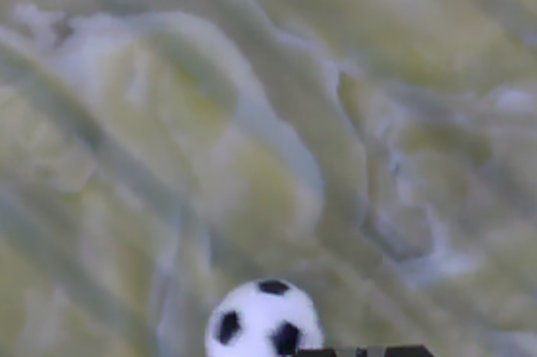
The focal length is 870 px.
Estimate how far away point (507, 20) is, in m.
0.268
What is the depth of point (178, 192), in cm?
28.3
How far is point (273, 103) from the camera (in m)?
0.277
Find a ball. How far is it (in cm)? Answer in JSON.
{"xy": [263, 319], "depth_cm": 27.5}
